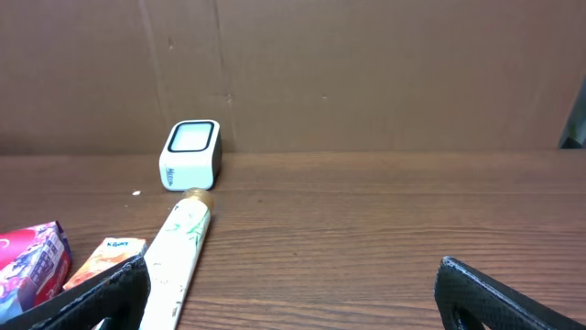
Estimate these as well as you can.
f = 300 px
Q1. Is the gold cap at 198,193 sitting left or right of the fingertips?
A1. That's left.

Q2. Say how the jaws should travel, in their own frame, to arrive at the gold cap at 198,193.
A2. Move 13.3 cm to the left, 14.4 cm down and 29.5 cm forward.

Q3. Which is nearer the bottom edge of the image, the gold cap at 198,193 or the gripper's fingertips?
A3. The gripper's fingertips are closer to the bottom edge than the gold cap at 198,193.

